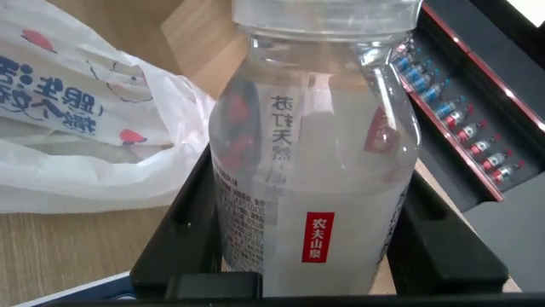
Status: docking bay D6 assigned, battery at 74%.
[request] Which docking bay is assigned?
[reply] Docking bay D6
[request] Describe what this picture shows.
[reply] A clear container with a red and white label is held upright between dark gripper jaws, with a white plastic bag on a wood-look surface to the left and a row of small bottles pictured on a dark panel at the upper right.
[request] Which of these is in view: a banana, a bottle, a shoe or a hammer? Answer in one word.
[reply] Bottle
[request] How much further away from here is the spot at pixel (174, 25) than the bag @ (76, 137)? [millimetres] Roughly is fine.
[reply] 364
[request] Depth to the spot at pixel (498, 45), please. [millimetres] Roughly is fine.
[reply] 1783
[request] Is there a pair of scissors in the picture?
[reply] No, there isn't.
[request] If you stretched a string from the bag @ (76, 137) straight to the spot at pixel (97, 110), how long would it be? [millimetres] Roughly is fine.
[reply] 51
